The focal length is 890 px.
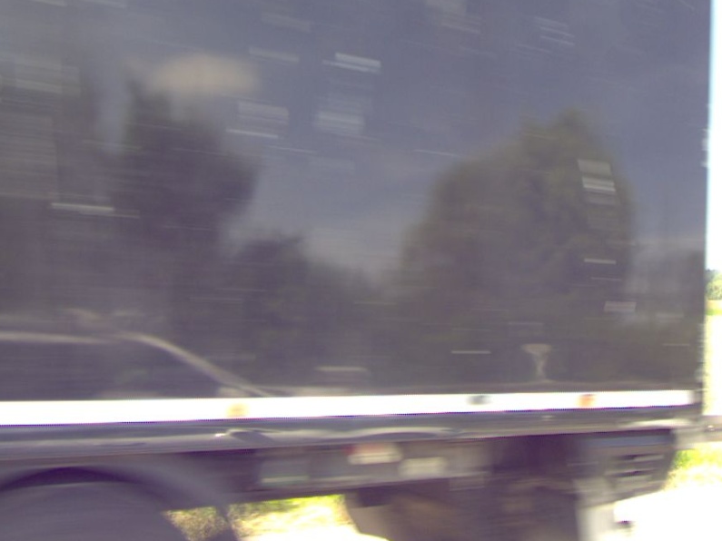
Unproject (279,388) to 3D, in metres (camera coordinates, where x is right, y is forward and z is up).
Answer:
(-0.24, 2.59, -0.33)

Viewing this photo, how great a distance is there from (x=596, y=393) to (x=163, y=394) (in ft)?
5.29

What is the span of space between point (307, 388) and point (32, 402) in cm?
79

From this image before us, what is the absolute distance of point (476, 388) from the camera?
2953mm

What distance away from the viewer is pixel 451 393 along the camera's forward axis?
2898 millimetres

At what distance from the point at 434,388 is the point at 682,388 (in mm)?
1192

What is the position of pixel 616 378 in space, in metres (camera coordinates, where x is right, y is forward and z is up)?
(0.90, 3.11, -0.37)

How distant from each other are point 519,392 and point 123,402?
4.44 feet

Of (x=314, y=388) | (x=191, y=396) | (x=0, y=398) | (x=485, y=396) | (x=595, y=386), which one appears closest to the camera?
(x=0, y=398)

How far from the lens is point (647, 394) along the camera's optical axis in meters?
3.35

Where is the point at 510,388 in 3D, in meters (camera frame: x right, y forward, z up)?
(0.52, 3.04, -0.39)

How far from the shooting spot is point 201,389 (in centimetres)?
250

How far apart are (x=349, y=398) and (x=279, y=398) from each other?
0.23 m

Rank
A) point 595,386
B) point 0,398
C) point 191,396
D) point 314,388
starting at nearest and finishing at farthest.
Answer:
point 0,398 → point 191,396 → point 314,388 → point 595,386

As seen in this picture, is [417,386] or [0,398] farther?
[417,386]

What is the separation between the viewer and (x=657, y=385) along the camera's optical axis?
3388mm

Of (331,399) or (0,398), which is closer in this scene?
(0,398)

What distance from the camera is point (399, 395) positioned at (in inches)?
110

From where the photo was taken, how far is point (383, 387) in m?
2.77

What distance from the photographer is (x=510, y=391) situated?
3025mm

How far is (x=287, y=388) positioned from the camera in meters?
2.59

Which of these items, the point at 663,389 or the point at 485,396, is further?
the point at 663,389

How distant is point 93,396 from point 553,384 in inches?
62.1
